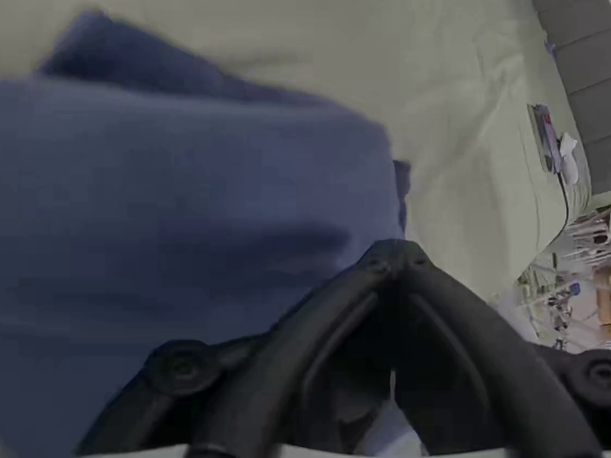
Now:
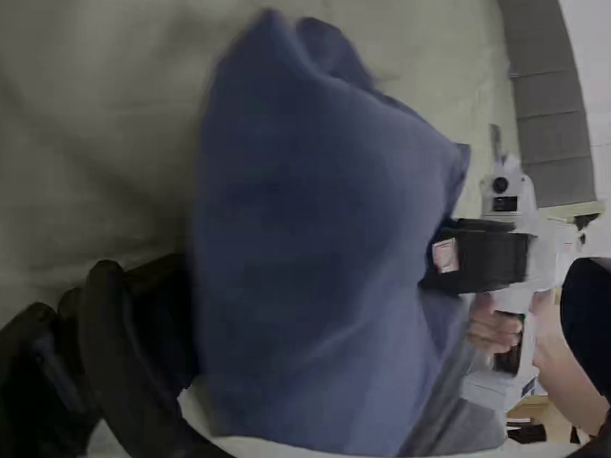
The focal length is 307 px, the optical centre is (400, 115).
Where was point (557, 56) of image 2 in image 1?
[595, 15]
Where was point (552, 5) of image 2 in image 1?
out of view
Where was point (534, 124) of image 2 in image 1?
[588, 96]
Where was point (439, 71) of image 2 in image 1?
[398, 46]
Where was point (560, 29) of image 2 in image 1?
out of view
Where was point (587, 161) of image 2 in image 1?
out of view
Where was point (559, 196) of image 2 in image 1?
out of view
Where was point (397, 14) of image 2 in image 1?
out of view
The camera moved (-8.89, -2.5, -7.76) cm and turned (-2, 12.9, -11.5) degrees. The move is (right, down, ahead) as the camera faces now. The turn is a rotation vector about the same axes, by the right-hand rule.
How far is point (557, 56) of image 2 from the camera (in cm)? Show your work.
Same point in image 1: (595, 15)
Lens distortion: too large to triangulate
Depth ~ 104.5 cm
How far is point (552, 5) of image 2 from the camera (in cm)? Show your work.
Same point in image 1: out of view, so can't triangulate
Depth ~ 108.7 cm
